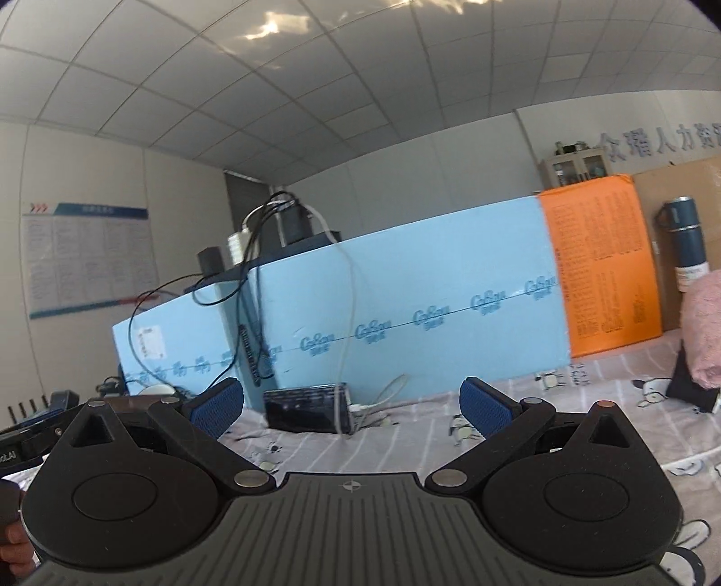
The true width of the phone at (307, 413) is 6.7 cm.
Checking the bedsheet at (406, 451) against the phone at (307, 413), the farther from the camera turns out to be the phone.
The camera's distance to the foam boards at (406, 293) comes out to 47.6 cm.
